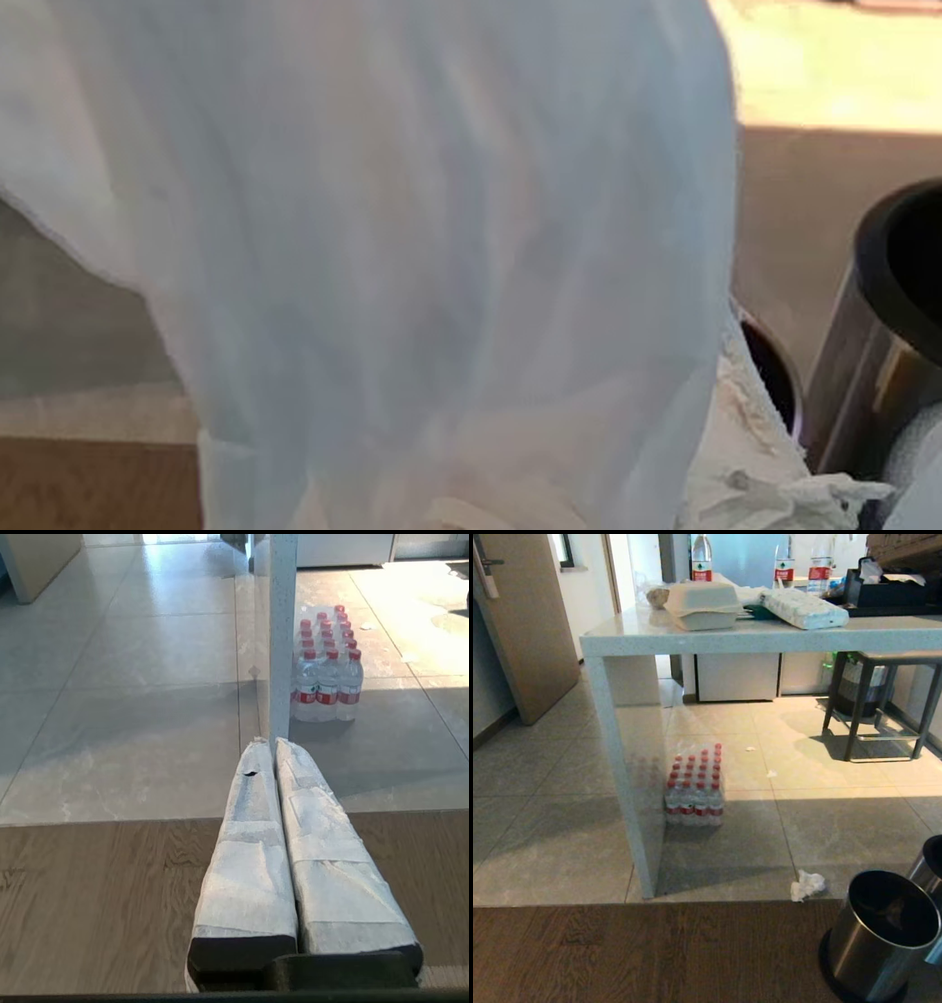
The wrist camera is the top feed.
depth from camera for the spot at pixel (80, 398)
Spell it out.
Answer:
three feet
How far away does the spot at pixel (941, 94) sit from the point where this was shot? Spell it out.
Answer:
five feet
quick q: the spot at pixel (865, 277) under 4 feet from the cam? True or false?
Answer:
true
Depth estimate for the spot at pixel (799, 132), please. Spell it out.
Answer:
four feet
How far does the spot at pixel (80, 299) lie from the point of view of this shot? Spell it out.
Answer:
four feet
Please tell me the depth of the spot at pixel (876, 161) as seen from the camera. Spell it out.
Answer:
four feet
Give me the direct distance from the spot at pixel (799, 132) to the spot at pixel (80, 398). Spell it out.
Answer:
three feet
